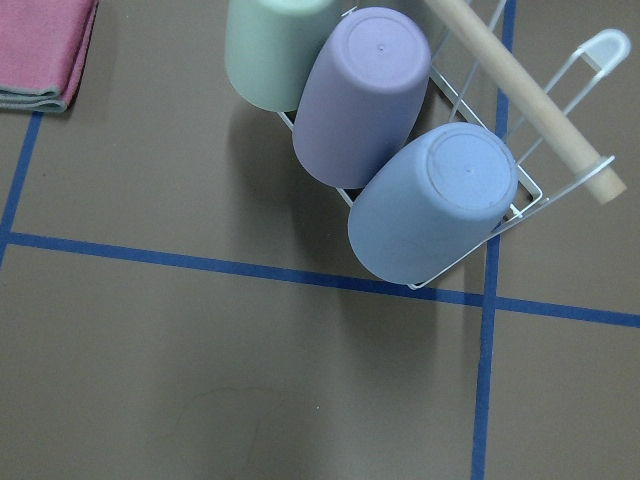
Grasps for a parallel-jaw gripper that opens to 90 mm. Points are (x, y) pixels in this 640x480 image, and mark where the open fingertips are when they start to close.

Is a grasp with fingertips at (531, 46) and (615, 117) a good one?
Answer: Yes

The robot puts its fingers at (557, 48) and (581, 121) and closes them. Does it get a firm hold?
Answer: Yes

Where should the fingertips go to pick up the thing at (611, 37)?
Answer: [[546, 55], [602, 105]]

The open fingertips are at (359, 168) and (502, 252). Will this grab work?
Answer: Yes

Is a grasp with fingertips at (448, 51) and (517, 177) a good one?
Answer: No

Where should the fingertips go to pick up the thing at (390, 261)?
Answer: [[383, 142], [481, 266]]

